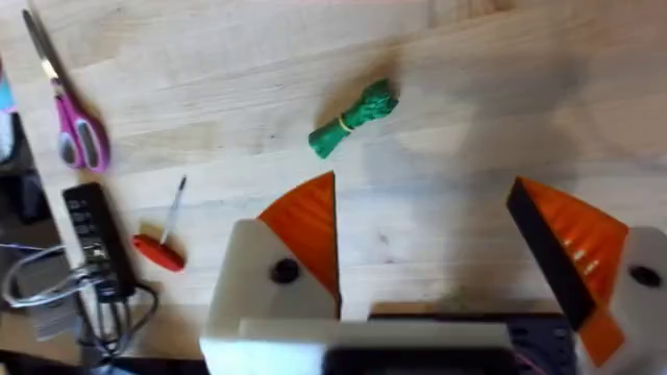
Camera distance of point (385, 121) in cm? Number only.
38.6
Work out how far point (367, 121) is from the camera's viewpoint. (in cm) Number only.
36.7
What is the depth value of point (543, 158) in cm? Number only.
34.8
Tell me how far into the scene point (451, 38) sits, measured from the camera. (in cm) Number only.
36.1
From the camera's viewpoint, is point (369, 111) closer in than point (141, 123)? (yes/no)
yes
